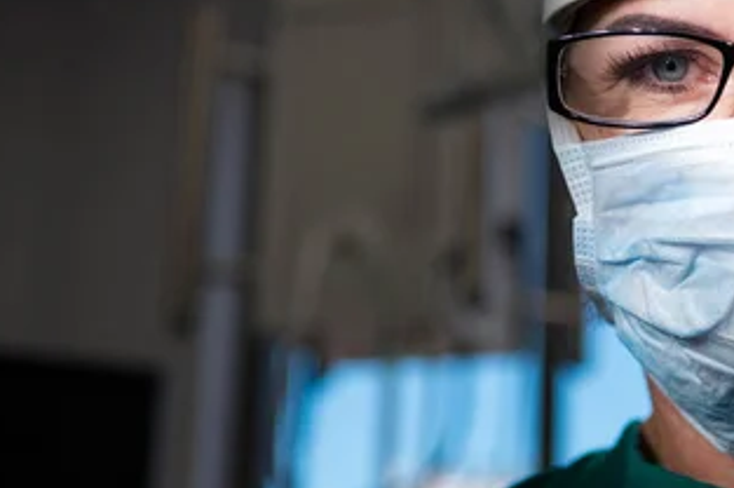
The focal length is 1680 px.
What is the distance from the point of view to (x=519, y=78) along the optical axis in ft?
5.22

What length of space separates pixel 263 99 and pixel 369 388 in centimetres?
102

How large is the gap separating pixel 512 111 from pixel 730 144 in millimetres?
1260

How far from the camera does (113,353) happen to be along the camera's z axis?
13.9 ft

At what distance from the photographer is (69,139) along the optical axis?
14.7 feet

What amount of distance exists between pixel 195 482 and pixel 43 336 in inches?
29.2

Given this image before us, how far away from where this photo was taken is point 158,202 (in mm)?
4276

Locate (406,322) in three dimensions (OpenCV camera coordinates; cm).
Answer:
(5, 11, 225)

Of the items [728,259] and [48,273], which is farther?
[48,273]

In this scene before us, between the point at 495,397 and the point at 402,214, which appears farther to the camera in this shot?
the point at 495,397

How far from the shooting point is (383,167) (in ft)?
7.51

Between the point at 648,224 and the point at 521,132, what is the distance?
1550 millimetres

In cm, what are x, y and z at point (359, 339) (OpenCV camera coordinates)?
(-1, 13, 227)

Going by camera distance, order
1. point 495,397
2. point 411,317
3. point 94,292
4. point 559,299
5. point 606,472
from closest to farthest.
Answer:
point 606,472
point 559,299
point 411,317
point 495,397
point 94,292

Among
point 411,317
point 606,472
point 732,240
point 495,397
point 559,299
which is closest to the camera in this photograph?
point 732,240

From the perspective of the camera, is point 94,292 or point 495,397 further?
point 94,292

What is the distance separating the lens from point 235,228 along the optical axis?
3.82 meters

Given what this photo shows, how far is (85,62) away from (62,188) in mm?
348

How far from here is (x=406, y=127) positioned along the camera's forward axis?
227 centimetres

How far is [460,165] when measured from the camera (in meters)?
2.22

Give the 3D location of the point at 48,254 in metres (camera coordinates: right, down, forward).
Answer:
(-0.83, 0.03, 4.43)

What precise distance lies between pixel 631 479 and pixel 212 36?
1.64m

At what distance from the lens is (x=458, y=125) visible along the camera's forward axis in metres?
2.19
